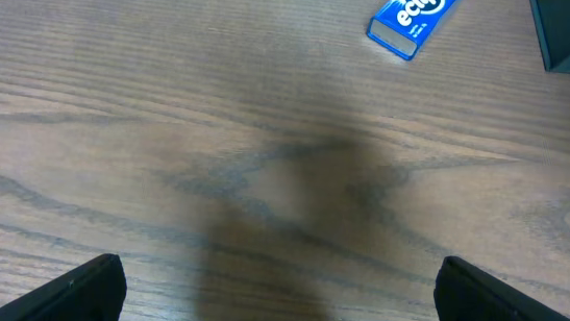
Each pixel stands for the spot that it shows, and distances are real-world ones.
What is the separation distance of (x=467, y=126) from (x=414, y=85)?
4.4 centimetres

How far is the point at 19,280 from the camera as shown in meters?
0.19

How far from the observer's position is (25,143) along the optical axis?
21.5cm

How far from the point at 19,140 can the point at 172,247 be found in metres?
0.13

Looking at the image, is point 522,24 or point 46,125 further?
point 522,24

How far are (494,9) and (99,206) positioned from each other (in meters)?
0.32

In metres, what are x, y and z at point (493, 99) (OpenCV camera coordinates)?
(0.142, -0.042, 0.232)

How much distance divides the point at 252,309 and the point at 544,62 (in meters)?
0.26

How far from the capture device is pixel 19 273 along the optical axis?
188 mm

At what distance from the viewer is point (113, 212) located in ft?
0.66

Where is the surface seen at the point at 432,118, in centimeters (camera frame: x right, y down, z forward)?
(9.8, -2.8, 22.6)

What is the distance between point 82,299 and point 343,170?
0.16m

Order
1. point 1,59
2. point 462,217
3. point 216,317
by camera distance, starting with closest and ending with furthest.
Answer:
point 216,317, point 462,217, point 1,59

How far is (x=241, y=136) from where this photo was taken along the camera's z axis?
21.9 cm

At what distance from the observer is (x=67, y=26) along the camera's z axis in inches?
9.74

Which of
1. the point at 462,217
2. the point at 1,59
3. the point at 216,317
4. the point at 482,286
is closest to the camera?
the point at 482,286

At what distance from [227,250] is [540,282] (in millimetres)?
176

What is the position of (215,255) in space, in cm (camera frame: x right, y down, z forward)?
(-4.0, 5.4, 19.3)

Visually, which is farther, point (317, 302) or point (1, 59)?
point (1, 59)

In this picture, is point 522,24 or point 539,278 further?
point 522,24

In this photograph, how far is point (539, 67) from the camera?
242 mm

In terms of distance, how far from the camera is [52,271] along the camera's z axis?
188 millimetres

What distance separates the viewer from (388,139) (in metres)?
0.22
